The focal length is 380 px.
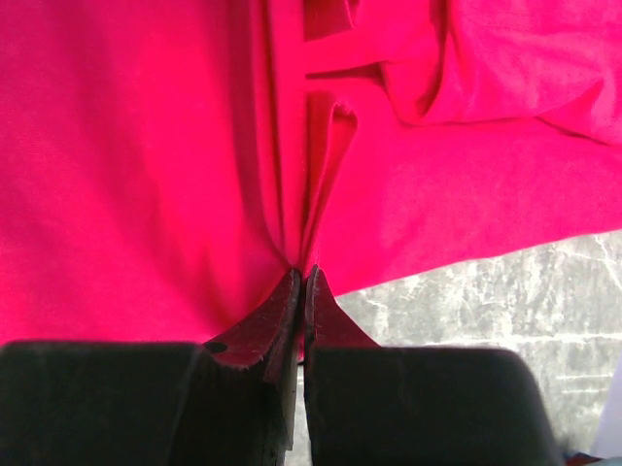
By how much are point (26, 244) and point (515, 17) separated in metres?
0.243

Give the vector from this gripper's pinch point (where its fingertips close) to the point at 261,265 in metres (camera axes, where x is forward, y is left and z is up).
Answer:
(0.032, 0.022, 0.002)

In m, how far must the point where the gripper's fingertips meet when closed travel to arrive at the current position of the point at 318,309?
0.048

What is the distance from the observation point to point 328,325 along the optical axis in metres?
0.090

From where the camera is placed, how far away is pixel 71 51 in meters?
0.136

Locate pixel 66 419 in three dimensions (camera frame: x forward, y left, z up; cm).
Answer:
(3.0, 2.0, -1.5)

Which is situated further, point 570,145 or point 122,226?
point 570,145

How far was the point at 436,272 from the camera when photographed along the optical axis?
24.5 cm

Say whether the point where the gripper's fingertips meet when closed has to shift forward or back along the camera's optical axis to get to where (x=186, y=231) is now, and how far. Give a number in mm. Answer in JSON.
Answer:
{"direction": "forward", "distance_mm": 20}

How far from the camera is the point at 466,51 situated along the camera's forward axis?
163 millimetres

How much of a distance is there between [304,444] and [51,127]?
5.69 inches

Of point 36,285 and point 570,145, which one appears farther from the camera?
point 570,145

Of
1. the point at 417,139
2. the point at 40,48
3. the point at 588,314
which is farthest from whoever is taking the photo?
the point at 588,314

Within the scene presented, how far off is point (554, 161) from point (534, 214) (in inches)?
1.37

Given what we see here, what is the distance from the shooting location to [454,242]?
0.231m

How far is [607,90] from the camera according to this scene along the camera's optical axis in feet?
0.681

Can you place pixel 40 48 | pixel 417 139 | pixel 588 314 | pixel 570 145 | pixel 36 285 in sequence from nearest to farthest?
pixel 40 48
pixel 36 285
pixel 417 139
pixel 570 145
pixel 588 314

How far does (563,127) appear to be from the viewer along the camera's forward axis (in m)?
0.224

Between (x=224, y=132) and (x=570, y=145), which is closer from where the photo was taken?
(x=224, y=132)

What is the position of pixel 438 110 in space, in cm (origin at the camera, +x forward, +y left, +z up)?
(17.3, -5.4, 5.5)

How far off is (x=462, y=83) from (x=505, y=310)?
0.609ft

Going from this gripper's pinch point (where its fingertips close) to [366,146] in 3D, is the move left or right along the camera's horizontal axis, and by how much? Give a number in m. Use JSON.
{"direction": "right", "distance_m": 0.029}

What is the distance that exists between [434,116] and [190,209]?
119mm

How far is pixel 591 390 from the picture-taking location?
0.375m

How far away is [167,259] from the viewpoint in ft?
0.564

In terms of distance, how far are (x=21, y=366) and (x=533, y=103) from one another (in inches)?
8.42

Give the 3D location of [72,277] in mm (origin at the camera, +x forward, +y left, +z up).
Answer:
(161, 105, -20)
